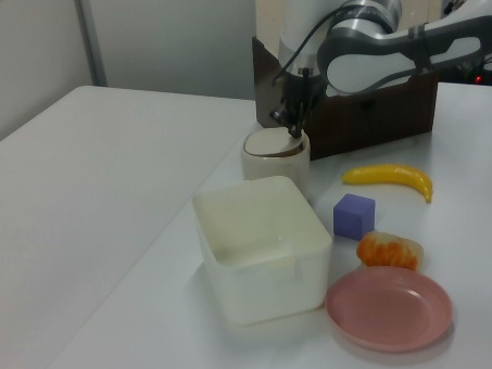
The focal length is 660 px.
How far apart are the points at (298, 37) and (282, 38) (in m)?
0.04
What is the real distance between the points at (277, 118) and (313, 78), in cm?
10.0
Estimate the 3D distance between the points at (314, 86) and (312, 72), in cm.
4.3
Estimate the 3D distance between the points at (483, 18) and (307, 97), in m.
0.34
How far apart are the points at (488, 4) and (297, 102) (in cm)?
38.5
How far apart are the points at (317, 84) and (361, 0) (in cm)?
17.9
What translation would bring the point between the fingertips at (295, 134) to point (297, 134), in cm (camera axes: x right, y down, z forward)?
0.1, 0.3, -1.7
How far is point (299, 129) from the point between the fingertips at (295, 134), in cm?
2.6
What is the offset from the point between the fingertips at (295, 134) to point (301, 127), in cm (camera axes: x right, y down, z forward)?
0.9, -0.8, -2.4
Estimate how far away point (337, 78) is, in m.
0.95
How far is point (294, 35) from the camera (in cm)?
102.4
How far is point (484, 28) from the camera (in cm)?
85.9
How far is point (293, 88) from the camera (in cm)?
111.9
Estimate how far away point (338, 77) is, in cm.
94.7
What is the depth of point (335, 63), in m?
0.94
